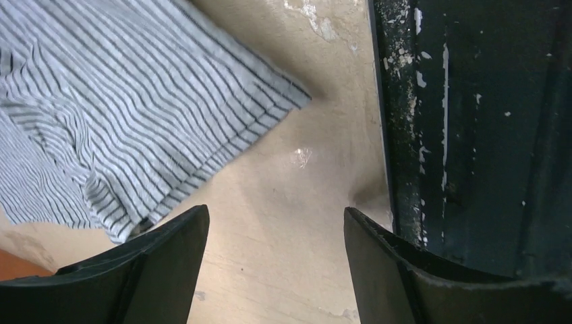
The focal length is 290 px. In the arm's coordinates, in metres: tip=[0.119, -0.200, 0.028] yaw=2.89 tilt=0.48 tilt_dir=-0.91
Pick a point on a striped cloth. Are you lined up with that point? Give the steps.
Striped cloth: pixel (141, 98)
Going straight down, the gripper lands at: (290, 188)
Gap right in the picture: about -0.076 m
Gap up in the picture: about 0.048 m
Picture right, in the arm's axes = (cos(yaw), sin(yaw)) = (cos(2.89), sin(2.89)) = (-0.969, 0.249)
Picture up, in the arm's axes = (-sin(yaw), cos(yaw)) = (-0.249, -0.969)
Move = gap right * picture right + gap up * picture up = -0.076 * (-0.969, 0.249) + 0.048 * (-0.249, -0.969) = (0.062, -0.065) m
New position = tip + move = (0.119, -0.200) + (0.062, -0.065) = (0.181, -0.265) m
Length of the move = sqrt(0.062^2 + (-0.065)^2) = 0.090 m
Lined up (within 0.02 m)? 0.090 >= 0.02, so no
